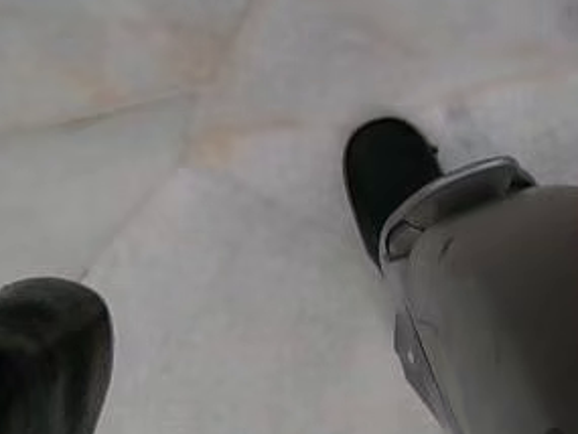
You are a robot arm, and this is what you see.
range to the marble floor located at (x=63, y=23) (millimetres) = 618
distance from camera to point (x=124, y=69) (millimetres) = 618
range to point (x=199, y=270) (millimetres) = 630
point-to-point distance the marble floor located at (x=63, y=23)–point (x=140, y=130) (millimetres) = 95
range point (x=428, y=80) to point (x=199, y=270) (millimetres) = 220
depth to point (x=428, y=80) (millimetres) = 602
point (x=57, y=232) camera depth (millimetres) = 637
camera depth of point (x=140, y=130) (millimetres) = 622
